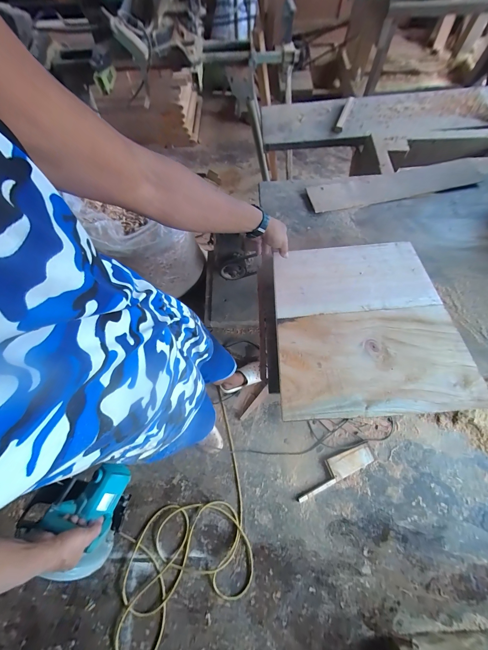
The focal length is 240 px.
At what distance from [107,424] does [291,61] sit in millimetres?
1913

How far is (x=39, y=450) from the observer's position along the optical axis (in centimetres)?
21.2

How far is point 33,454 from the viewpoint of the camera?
0.208 meters

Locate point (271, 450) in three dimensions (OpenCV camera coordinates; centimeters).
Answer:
(14.1, 64.3, 124.1)

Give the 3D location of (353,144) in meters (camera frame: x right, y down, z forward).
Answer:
(0.491, -0.811, 1.089)

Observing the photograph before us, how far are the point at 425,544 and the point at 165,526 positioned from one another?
1.166 metres

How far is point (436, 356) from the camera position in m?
0.558

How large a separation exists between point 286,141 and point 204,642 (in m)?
2.112

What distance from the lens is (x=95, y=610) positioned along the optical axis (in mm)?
1011

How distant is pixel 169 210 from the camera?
382 mm

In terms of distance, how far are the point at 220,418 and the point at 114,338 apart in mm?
1132

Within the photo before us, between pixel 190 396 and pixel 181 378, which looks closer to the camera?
pixel 181 378

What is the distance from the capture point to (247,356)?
143.2cm

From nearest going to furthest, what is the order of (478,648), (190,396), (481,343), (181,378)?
1. (181,378)
2. (190,396)
3. (481,343)
4. (478,648)

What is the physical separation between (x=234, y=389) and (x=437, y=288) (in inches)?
38.81

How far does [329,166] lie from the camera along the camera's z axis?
2012 mm

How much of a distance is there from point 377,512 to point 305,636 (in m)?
0.552

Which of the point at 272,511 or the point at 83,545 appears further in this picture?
the point at 272,511

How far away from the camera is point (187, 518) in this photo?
1135 millimetres

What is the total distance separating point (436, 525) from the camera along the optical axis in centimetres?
109.6

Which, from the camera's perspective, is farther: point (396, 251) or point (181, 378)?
point (396, 251)

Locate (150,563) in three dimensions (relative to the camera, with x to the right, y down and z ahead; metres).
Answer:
(-0.409, 1.047, 1.062)

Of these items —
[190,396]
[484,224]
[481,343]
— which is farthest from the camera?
[484,224]
